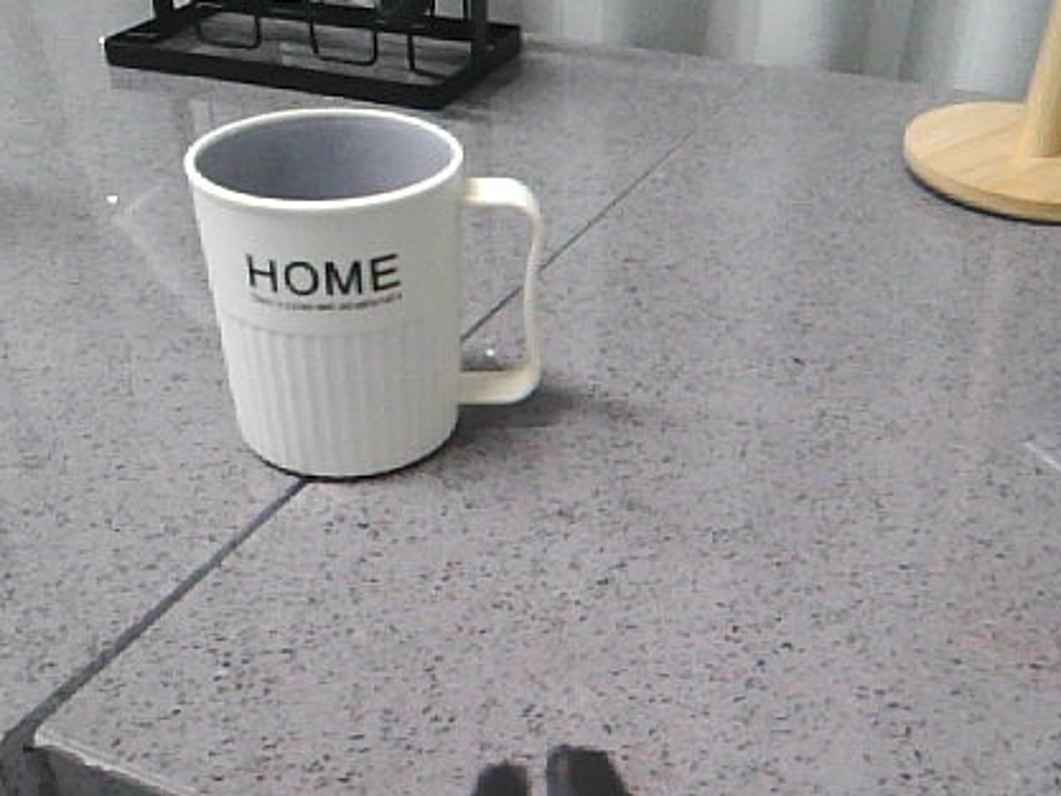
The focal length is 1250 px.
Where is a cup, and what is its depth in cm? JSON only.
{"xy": [329, 209], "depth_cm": 34.9}
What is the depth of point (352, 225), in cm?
35.3
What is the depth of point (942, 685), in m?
0.334
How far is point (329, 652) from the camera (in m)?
0.342
